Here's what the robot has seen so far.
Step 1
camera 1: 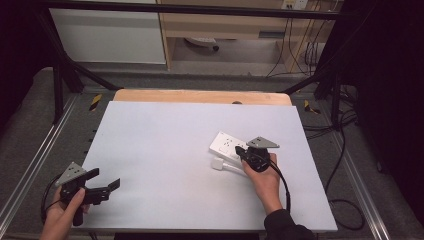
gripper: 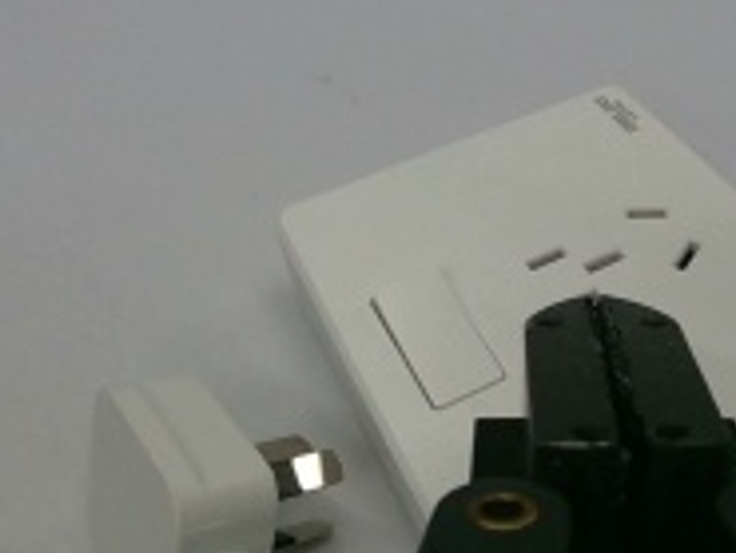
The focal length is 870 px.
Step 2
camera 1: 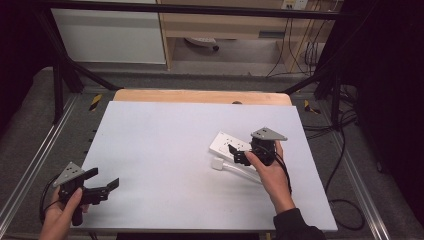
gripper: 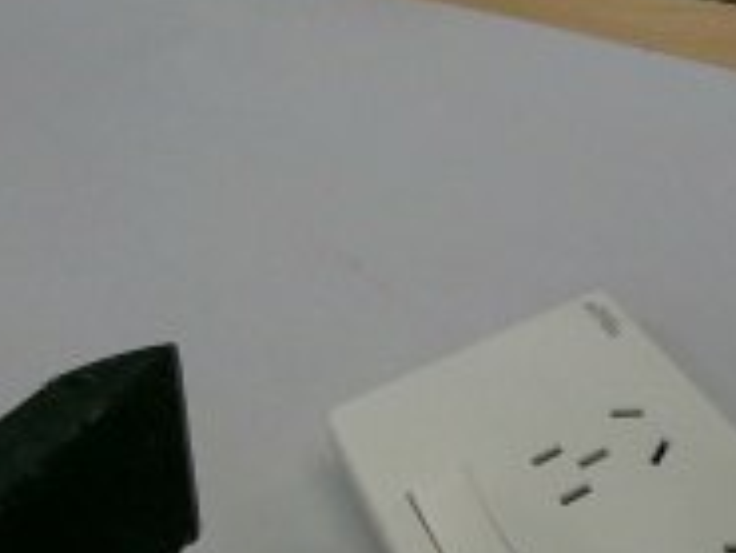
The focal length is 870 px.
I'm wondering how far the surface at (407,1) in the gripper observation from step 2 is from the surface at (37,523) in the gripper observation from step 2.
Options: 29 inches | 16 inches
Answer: 16 inches
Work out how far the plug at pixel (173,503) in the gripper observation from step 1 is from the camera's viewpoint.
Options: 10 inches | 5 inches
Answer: 5 inches
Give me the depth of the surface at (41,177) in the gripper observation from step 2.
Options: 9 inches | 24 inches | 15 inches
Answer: 15 inches
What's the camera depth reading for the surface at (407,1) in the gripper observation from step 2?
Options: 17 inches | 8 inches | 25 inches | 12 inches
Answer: 17 inches
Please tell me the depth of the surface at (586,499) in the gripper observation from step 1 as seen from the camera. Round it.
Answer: 3 inches
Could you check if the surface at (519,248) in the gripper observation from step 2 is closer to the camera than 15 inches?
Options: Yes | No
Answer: Yes
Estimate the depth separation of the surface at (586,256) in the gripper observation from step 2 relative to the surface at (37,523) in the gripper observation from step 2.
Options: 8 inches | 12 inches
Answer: 8 inches
